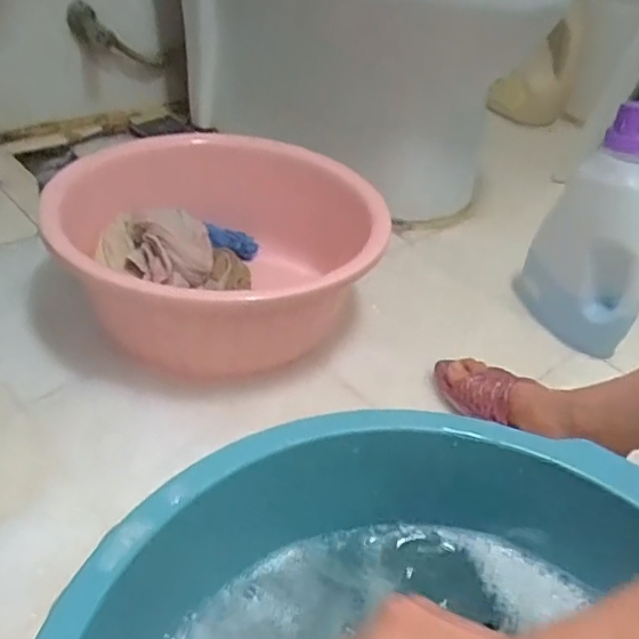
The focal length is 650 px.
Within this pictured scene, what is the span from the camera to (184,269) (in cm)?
73.3

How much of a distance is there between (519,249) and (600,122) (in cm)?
43.6

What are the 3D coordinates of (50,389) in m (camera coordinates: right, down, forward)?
(-0.279, 0.073, 0.673)

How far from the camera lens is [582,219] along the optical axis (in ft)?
2.324

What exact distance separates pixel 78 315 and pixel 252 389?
0.224 m

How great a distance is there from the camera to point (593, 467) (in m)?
0.410

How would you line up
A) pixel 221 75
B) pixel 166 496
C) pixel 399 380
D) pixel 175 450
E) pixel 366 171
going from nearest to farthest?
pixel 166 496 → pixel 175 450 → pixel 399 380 → pixel 221 75 → pixel 366 171

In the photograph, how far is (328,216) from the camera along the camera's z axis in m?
0.867

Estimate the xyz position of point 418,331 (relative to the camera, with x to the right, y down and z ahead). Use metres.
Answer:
(0.127, 0.015, 0.835)

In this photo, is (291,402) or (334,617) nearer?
(334,617)

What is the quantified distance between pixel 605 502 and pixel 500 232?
27.74 inches

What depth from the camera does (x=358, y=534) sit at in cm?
45.7

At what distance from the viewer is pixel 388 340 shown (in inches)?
31.72

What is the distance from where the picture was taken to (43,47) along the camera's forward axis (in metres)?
1.127

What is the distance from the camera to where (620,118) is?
0.698 meters

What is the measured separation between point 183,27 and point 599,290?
2.733ft

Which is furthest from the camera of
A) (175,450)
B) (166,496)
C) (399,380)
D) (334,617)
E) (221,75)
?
(221,75)

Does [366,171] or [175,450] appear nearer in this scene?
[175,450]

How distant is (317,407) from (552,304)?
337 mm

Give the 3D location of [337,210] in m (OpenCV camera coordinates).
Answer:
(0.023, -0.143, 0.852)

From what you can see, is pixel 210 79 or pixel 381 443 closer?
pixel 381 443

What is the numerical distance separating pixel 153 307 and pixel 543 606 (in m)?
0.412

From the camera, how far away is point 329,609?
0.416 m
